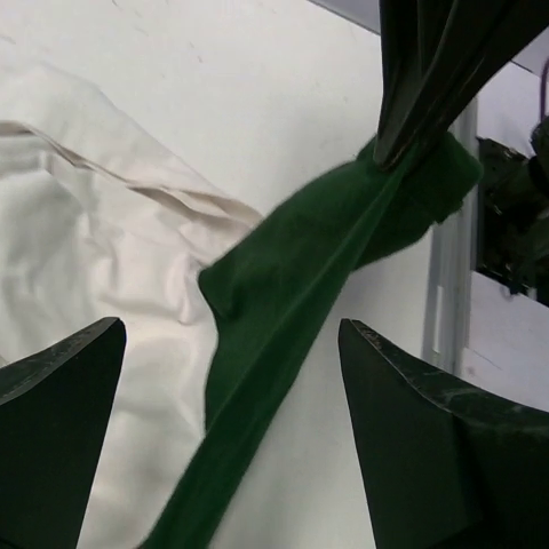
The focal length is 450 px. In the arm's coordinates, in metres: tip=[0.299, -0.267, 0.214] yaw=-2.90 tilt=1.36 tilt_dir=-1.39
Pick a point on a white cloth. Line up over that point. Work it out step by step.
White cloth: at (60, 222)
Going straight down, the gripper lands at: (160, 423)
Error right in the image ≈ -0.086 m
Error up in the image ≈ 0.119 m
Image right, in the arm's axes = (cos(yaw), sin(yaw)) = (cos(-2.90), sin(-2.90)) = (-0.971, -0.239)
Image up, in the arm's axes = (-sin(yaw), cos(yaw)) = (0.239, -0.971)
Move = error right · image right + error up · image up = -0.086 · (-0.971, -0.239) + 0.119 · (0.239, -0.971) = (0.112, -0.095) m
New position = tip + move = (0.299, -0.267) + (0.112, -0.095) = (0.411, -0.362) m
Length of the move = √(0.112² + (-0.095)²) = 0.147 m
Lined up already (within 0.02 m)? 0.147 ≥ 0.02, so no
